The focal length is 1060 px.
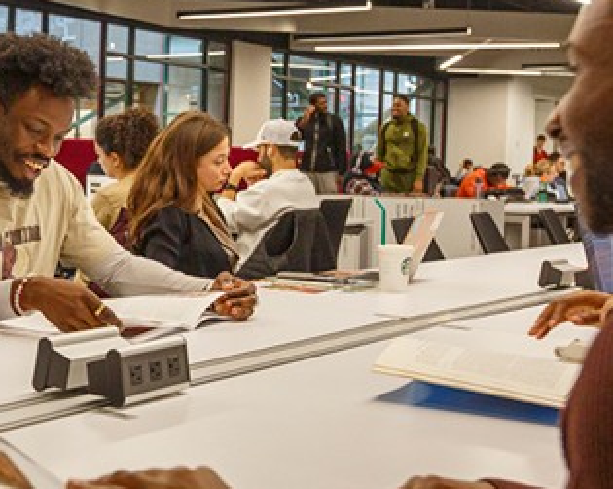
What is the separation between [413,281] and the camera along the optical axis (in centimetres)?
344

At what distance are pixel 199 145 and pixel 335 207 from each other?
3.56 feet

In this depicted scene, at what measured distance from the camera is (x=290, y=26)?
54.6 ft

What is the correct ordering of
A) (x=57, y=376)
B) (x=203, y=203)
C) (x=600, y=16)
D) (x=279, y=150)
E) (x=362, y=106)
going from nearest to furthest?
1. (x=600, y=16)
2. (x=57, y=376)
3. (x=203, y=203)
4. (x=279, y=150)
5. (x=362, y=106)

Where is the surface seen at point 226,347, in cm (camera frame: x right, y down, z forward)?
(-16, 20, 214)

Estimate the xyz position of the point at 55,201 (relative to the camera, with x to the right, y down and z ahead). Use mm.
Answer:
(-670, -113, 2784)

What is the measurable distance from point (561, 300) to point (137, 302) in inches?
37.7

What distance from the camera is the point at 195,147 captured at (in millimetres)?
3405

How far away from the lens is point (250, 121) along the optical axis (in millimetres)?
17140

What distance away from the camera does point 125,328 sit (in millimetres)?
2055

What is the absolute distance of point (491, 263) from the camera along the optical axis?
163 inches

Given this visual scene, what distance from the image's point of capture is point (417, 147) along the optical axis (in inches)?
449

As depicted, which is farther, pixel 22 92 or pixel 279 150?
pixel 279 150

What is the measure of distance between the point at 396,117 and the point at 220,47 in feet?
19.6

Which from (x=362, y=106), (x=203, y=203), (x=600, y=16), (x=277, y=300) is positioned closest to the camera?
(x=600, y=16)

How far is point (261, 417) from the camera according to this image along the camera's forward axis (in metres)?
1.64

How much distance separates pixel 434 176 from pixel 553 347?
508 inches

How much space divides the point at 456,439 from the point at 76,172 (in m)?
6.66

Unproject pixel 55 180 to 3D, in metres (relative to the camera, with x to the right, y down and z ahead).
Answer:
(-0.68, -0.17, 2.81)

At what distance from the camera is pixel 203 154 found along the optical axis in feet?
11.2

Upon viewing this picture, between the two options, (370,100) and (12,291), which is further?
(370,100)

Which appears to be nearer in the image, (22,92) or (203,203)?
(22,92)

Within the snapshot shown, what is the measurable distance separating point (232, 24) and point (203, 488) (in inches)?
595
